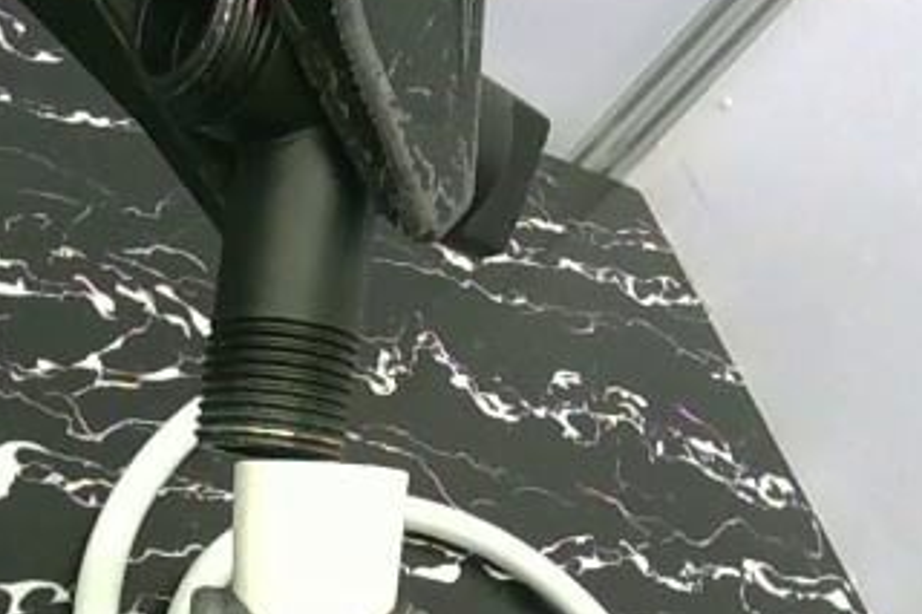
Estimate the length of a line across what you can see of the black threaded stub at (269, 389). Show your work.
Physical span ≈ 1.9 cm
Edge pixels: (206, 382), (349, 398)
Span in pixels = √((349 − 206)² + (398 − 382)²) = 144 px
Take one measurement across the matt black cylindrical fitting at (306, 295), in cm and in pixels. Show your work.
Physical span ≈ 1.8 cm
Edge pixels: (221, 285), (361, 302)
Span in pixels = √((361 − 221)² + (302 − 285)²) = 141 px
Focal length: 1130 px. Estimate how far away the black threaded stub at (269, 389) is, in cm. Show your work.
Distance = focal length × physical span / span in pixels = 1130 × 1.9 / 144 = 14.9 cm
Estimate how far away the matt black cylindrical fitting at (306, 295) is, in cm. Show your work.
Distance = focal length × physical span / span in pixels = 1130 × 1.8 / 141 = 14.4 cm
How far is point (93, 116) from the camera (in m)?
0.517
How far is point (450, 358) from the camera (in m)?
0.571
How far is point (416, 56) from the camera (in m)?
0.141
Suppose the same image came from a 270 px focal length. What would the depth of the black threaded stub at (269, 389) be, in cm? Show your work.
Distance = focal length × physical span / span in pixels = 270 × 1.9 / 144 = 3.6 cm
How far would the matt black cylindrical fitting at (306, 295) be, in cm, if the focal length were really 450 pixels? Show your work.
Distance = focal length × physical span / span in pixels = 450 × 1.8 / 141 = 5.7 cm
